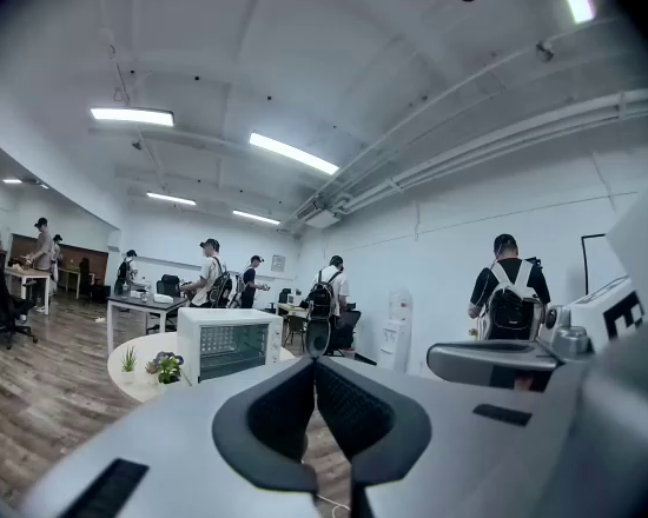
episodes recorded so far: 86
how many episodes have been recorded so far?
86 episodes have been recorded so far.
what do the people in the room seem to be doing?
working at separate tables
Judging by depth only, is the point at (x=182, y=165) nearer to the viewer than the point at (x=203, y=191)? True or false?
True.
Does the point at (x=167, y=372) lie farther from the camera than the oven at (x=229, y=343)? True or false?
False.
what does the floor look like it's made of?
it looks like wood or wood-look planks.
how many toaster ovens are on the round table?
there's one toaster oven on it.
